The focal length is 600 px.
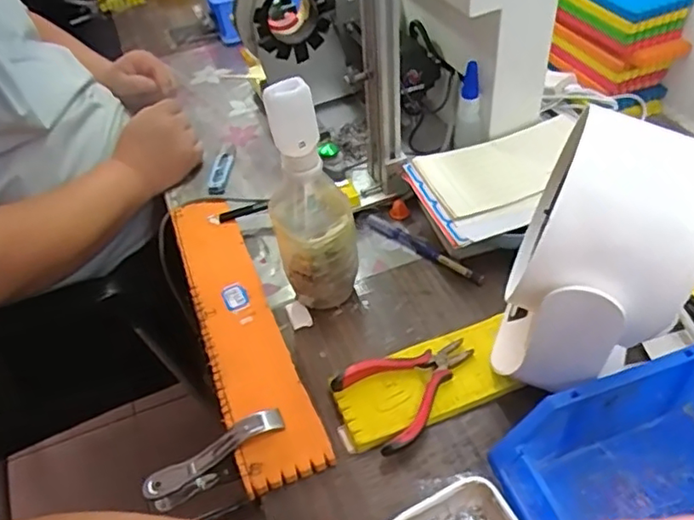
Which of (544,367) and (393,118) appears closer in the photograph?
(544,367)

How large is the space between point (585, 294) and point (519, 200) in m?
0.247

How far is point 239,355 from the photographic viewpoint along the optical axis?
520 mm

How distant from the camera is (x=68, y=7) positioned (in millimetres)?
1352

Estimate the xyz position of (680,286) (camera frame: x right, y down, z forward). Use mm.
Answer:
(199, 16, 359)

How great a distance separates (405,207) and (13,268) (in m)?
0.390

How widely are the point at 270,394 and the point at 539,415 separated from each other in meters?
0.211

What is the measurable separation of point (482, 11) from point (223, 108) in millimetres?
461

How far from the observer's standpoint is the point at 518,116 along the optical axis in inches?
25.56

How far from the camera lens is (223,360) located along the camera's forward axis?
52.0 cm

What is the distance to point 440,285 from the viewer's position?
0.586 metres

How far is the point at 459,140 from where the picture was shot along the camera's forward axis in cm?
66.7

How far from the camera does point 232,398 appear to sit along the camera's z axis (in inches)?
19.38

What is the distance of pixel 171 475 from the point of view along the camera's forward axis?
0.469 meters

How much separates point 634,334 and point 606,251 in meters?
0.066

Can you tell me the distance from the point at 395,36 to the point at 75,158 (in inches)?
16.30

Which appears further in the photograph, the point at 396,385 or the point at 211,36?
the point at 211,36

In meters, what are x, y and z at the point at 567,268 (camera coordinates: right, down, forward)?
(0.136, 0.005, 0.370)

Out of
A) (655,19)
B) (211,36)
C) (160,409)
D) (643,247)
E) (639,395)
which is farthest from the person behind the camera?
(160,409)

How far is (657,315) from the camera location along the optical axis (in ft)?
1.219

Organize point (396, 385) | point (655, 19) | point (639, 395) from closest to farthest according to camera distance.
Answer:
point (639, 395) → point (396, 385) → point (655, 19)

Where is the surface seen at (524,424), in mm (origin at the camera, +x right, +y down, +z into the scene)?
(118, 110, 401)

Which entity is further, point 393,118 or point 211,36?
point 211,36
